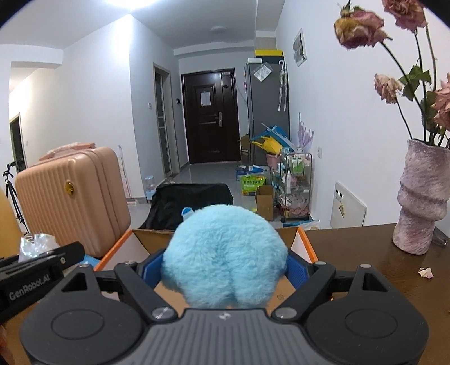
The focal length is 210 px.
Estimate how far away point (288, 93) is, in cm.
243.4
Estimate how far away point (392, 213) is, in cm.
65.8
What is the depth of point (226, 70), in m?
3.82
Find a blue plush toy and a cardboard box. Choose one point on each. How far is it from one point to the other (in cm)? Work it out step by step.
Blue plush toy: pixel (225, 257), depth: about 12.3 cm
Cardboard box: pixel (266, 196), depth: about 203.0 cm
Offset across the image: about 41.2 cm
Depth offset = 203.0 - 12.3 = 190.7 cm
Straight-line distance = sqrt(offset across the image^2 + depth offset^2) = sqrt(41.2^2 + 190.7^2) = 195.1 cm
